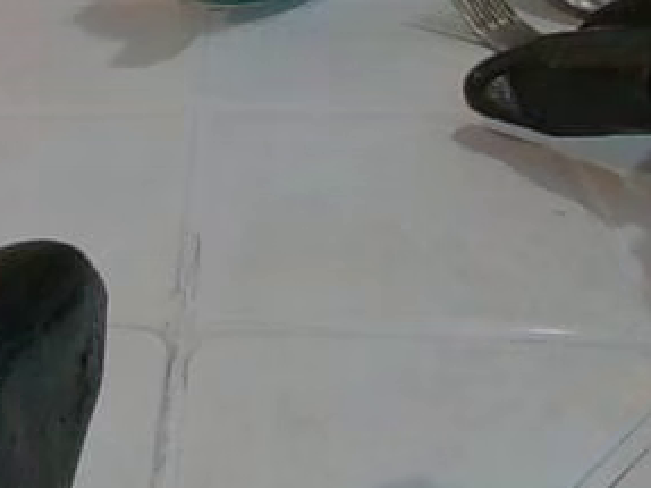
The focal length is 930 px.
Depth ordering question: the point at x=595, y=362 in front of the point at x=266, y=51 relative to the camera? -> Yes
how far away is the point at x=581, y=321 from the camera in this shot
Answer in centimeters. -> 21.5 cm
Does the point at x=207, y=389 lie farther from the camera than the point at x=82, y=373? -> Yes
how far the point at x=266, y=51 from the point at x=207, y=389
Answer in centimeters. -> 18.8 cm
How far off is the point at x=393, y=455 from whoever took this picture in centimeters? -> 18.4 cm
